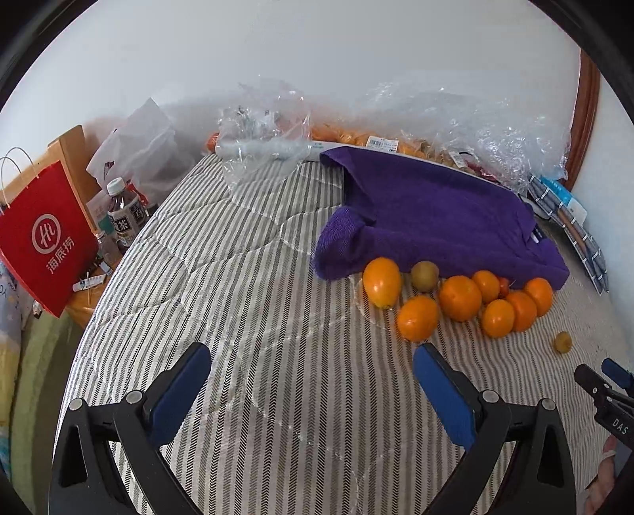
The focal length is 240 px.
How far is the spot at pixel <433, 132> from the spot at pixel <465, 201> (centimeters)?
Approximately 19 cm.
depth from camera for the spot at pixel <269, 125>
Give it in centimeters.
Its depth is about 30 cm.
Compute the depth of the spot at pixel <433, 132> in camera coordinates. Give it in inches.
Depth: 15 in.
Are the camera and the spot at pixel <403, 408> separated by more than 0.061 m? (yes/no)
yes
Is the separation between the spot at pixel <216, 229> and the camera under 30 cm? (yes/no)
yes
